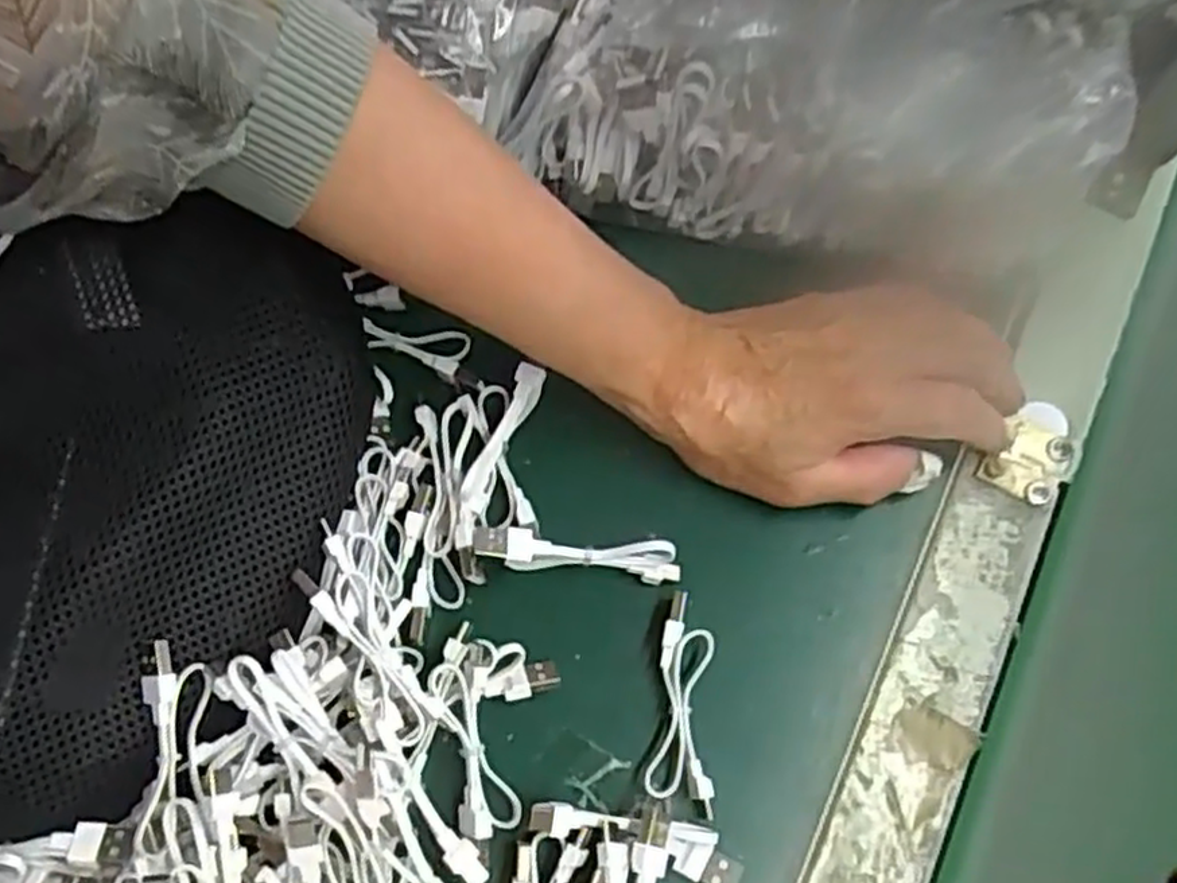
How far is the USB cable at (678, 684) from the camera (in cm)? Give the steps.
Edges: (677, 590), (676, 798)
Actual size ≈ 7.6 cm
Size in the image = √((677 − 676)² + (798 − 590)²) = 208 px
Focal length ≈ 920 px
Distance from the camera = focal length × actual size ÷ size in the image = 920 × 7.6 ÷ 208 = 33.6 cm
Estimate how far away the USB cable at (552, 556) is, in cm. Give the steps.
Edges: (469, 545), (678, 565)
Actual size ≈ 8.0 cm
Size in the image = √((678 − 469)² + (565 − 545)²) = 210 px
Distance from the camera = focal length × actual size ÷ size in the image = 920 × 8.0 ÷ 210 = 35.0 cm
